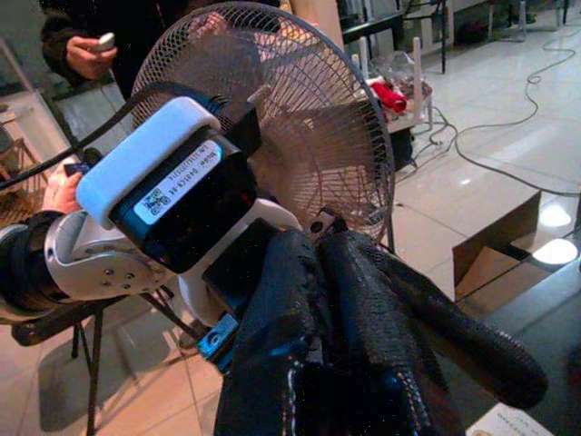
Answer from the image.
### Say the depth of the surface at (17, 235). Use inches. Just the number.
9

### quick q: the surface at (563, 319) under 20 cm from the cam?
No.

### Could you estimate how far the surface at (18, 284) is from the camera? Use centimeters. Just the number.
22

